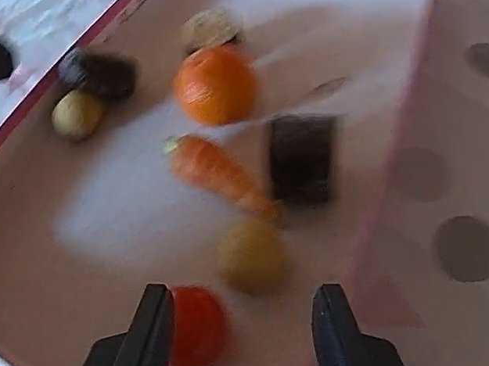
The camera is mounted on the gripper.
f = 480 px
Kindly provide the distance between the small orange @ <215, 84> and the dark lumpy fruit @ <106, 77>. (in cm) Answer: 6.7
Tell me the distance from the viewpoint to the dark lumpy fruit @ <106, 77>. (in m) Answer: 0.244
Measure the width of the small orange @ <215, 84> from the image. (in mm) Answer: 39
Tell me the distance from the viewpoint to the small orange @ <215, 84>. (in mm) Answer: 216
